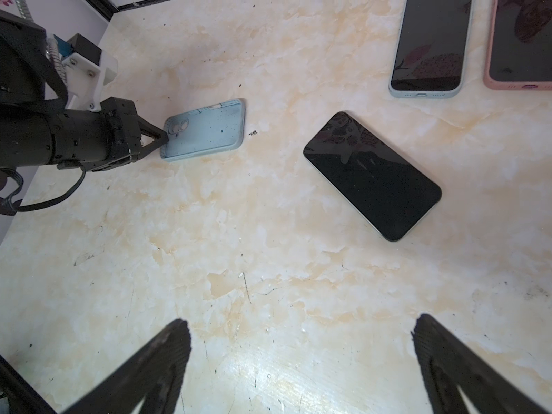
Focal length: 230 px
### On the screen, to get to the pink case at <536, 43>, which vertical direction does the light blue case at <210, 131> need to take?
up

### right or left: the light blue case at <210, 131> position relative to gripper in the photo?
left

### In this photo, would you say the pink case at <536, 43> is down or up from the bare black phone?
up

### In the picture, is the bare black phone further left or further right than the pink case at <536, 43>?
left

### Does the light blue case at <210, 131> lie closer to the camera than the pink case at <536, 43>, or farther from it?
farther

